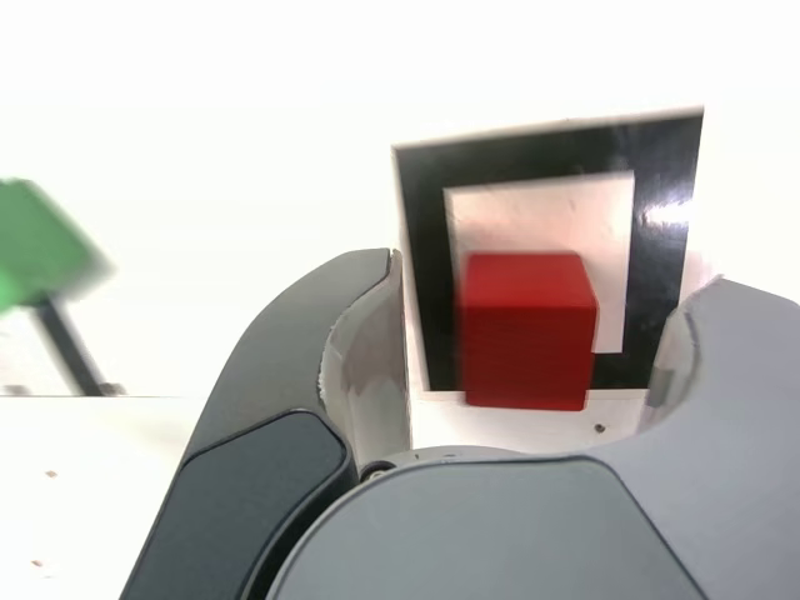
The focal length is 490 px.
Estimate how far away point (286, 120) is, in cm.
17.1
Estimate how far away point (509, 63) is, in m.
0.150
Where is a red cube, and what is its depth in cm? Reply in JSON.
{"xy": [529, 305], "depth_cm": 14.5}
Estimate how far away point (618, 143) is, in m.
0.155
